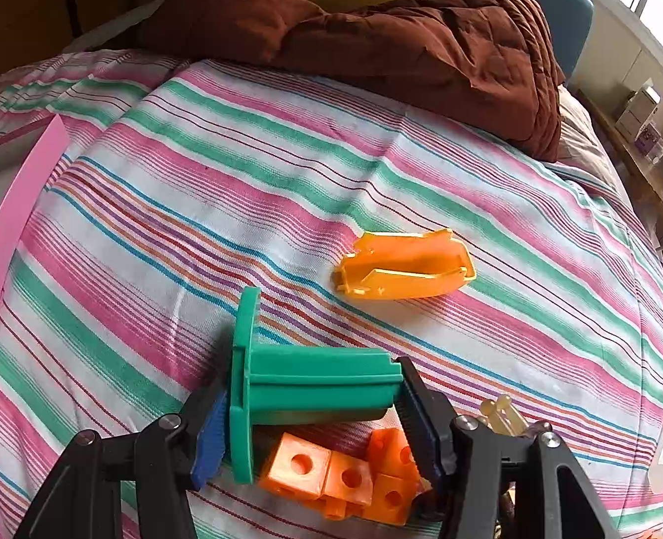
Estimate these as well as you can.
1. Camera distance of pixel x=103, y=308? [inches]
4.5
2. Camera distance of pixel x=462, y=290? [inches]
6.3
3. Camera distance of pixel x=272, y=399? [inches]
3.5
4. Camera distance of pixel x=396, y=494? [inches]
3.5
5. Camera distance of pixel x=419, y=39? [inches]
7.9
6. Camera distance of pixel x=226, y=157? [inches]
6.7
